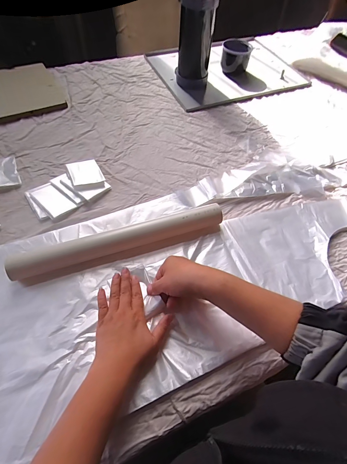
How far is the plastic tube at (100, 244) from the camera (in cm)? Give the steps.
Edges: (6, 274), (222, 215)
True size: about 38.6 cm
Size in the image = sqrt((222 - 6)^2 + (274 - 215)^2) = 224 px
Focal length: about 270 px
Depth = focal length * true size / size in the image = 270 * 38.6 / 224 = 46.5 cm
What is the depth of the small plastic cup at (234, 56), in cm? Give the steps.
Edges: (236, 38), (236, 73)
True size: about 10.7 cm
Size in the image = 73 - 38 = 35 px
Depth = focal length * true size / size in the image = 270 * 10.7 / 35 = 82.5 cm
